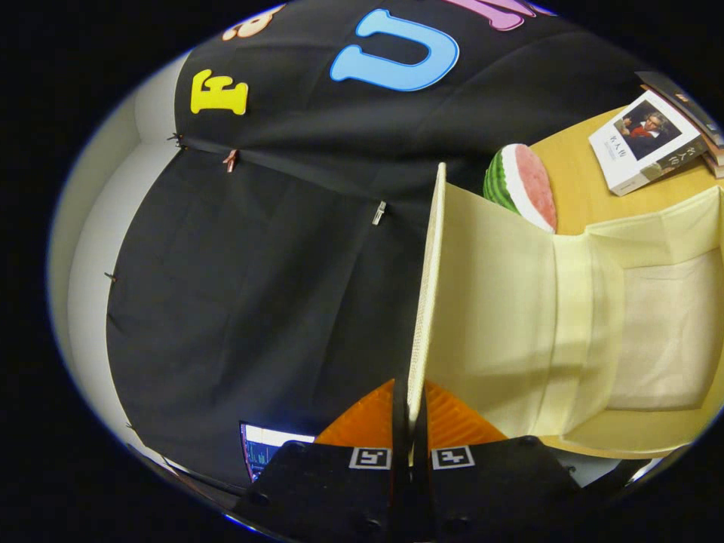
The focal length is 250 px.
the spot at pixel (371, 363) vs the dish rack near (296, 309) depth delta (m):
no dish rack in this image
